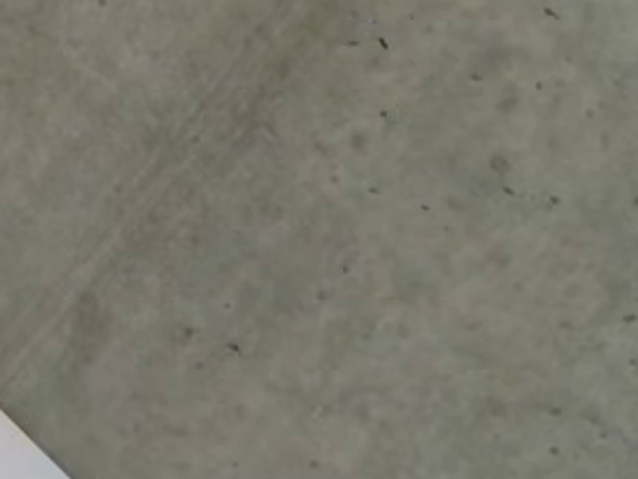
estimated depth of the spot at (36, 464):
65.9 centimeters
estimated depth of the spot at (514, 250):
65.9 centimeters
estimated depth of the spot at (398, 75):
67.6 centimeters
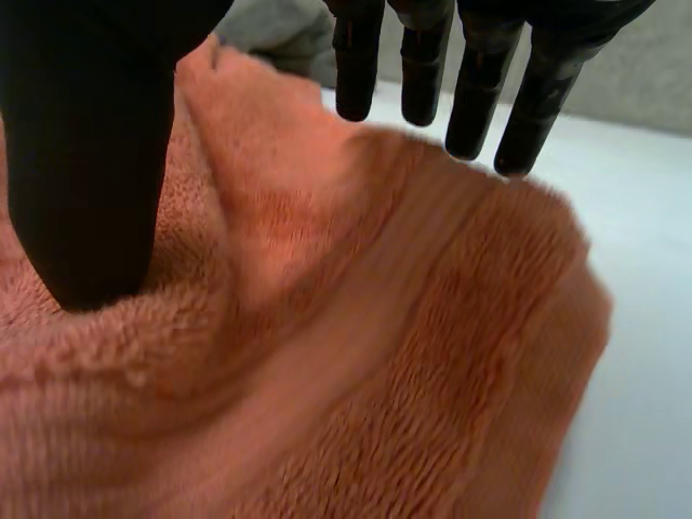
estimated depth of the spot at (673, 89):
44.6 centimeters
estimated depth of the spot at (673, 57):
43.8 centimeters
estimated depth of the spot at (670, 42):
43.5 centimeters
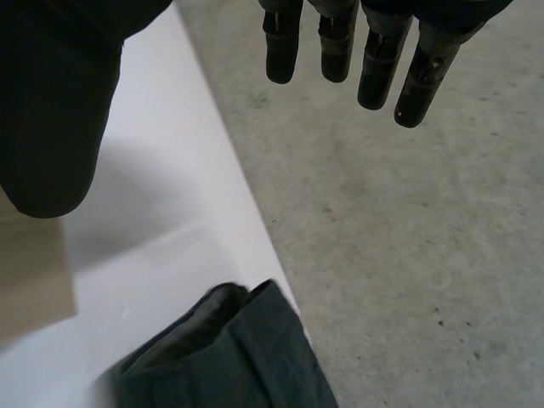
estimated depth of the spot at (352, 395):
57.6 centimeters
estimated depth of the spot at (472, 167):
48.5 centimeters
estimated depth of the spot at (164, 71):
39.1 centimeters
